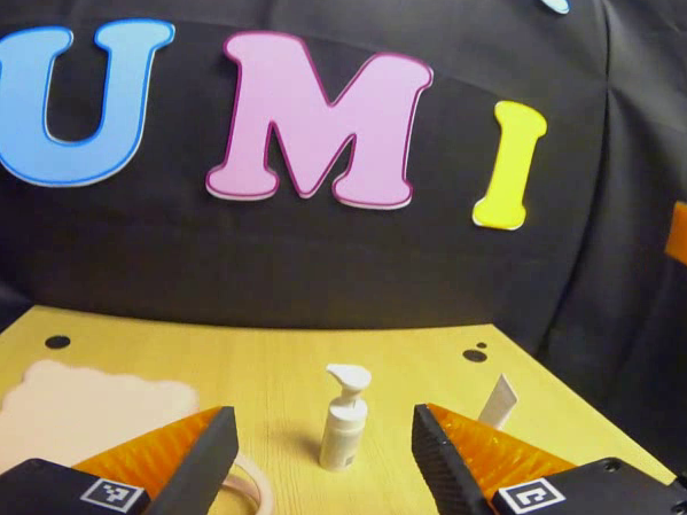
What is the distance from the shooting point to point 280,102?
51.8cm

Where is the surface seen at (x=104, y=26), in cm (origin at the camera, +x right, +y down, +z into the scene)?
(-36.8, -40.0, 37.0)

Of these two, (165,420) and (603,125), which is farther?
(603,125)

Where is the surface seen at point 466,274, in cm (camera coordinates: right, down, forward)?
(26.7, 4.4, 78.1)

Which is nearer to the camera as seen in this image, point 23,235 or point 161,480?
point 161,480

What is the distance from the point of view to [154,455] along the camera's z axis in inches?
3.65

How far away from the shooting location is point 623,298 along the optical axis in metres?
0.79

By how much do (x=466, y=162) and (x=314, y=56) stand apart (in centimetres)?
35.5

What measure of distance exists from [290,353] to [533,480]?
2.087 feet

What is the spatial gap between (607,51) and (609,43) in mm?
52

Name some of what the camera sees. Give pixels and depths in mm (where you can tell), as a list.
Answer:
- pale pink suitcase (77, 413): 393 mm
- white pump bottle (345, 418): 364 mm
- white tube (500, 402)

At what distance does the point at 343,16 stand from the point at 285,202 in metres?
0.37

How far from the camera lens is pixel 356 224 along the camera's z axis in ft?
2.15

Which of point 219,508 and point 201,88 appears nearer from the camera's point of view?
point 219,508

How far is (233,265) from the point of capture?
2.121ft

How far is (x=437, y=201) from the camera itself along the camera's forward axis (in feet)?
2.23

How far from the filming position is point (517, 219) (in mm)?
759

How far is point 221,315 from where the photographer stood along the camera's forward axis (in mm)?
718
